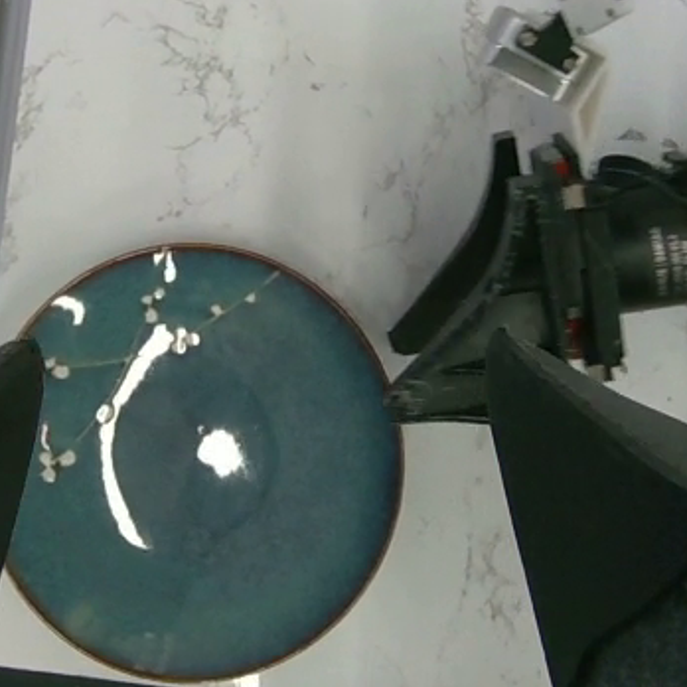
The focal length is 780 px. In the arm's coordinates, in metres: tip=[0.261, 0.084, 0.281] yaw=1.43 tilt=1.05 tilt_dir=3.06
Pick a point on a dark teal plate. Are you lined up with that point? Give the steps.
Dark teal plate: at (214, 484)
Where the gripper would land if it went straight down: (320, 375)
Gap right in the image ≈ -0.057 m
Gap up in the image ≈ -0.056 m
Image right, in the arm's axes = (cos(yaw), sin(yaw)) = (cos(1.43), sin(1.43)) = (0.140, 0.990)
Image up, in the arm's axes = (-sin(yaw), cos(yaw)) = (-0.990, 0.140)
Move = gap right × image right + gap up × image up = -0.057 × (0.140, 0.990) + (-0.056) × (-0.990, 0.140) = (0.047, -0.064) m
New position = tip + move = (0.261, 0.084) + (0.047, -0.064) = (0.308, 0.020) m
Length of the move = √(0.047² + (-0.064)²) = 0.079 m
Lined up (within 0.02 m)? 0.079 ≥ 0.02, so no
